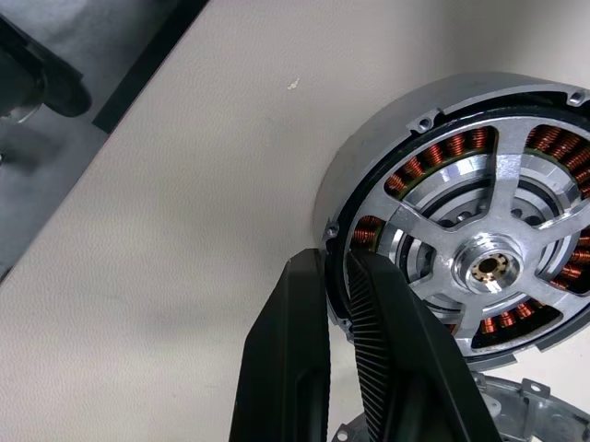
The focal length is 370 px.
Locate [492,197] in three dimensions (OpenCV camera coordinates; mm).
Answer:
(51, -6, 92)

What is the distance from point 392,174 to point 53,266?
102 mm

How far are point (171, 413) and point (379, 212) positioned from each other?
0.369 ft

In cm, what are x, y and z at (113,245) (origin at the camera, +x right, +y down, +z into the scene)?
(-5.4, 0.7, 11.1)

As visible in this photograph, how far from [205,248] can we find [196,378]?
0.054m

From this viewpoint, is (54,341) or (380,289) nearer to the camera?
(380,289)

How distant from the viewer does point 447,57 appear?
0.388ft

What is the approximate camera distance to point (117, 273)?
0.114 metres

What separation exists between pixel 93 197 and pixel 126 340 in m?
0.052

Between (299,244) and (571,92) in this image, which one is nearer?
(571,92)

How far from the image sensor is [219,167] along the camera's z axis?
0.360ft

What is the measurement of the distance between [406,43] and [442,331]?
0.089 m

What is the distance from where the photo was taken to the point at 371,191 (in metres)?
0.094

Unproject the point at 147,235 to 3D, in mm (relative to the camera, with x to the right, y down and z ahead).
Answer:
(-44, 4, 112)

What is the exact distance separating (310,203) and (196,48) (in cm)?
5.7

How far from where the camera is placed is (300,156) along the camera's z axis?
11.5cm

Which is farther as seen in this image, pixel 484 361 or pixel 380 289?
pixel 484 361

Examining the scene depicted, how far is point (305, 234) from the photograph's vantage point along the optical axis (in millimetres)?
127

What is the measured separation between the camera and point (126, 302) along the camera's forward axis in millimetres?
119

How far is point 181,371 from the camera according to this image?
0.134 metres

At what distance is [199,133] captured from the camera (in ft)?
0.344
